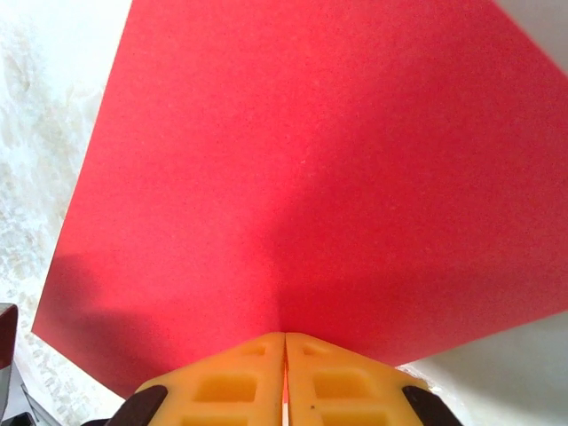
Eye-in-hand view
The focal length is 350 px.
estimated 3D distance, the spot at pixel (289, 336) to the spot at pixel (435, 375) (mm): 38
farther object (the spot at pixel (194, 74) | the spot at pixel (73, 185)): spot at pixel (73, 185)
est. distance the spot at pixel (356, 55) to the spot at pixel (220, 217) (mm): 52
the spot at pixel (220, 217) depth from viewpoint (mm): 93
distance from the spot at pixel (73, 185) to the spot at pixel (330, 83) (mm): 172
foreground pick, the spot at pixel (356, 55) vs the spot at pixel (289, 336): spot at pixel (356, 55)
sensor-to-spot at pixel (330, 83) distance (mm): 67
